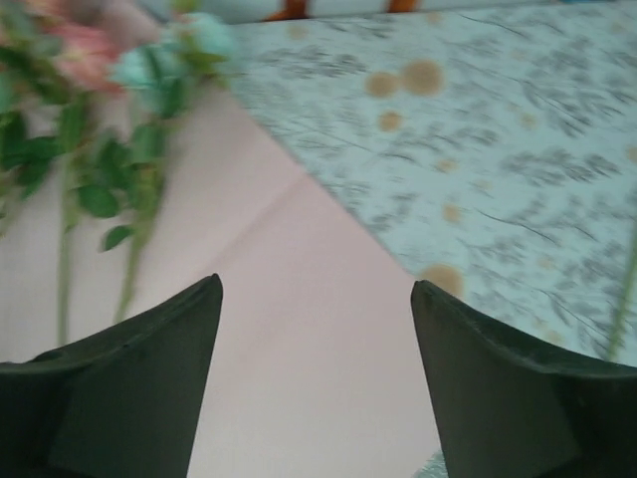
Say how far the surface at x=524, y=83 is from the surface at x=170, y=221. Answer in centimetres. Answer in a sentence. Measured in 3D, the distance from the surface at x=524, y=83 to the surface at x=170, y=221 is 37 centimetres.
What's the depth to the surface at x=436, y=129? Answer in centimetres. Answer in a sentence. In camera coordinates, the surface at x=436, y=129 has a depth of 37 centimetres.
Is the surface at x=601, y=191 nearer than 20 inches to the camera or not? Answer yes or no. Yes.
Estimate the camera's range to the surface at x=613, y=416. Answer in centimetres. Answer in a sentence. The z-distance from the camera to the surface at x=613, y=416 is 5 centimetres.
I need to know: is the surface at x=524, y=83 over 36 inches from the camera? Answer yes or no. No.
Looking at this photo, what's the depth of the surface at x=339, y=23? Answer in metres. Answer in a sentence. Measured from the camera, the surface at x=339, y=23 is 0.40 metres away.
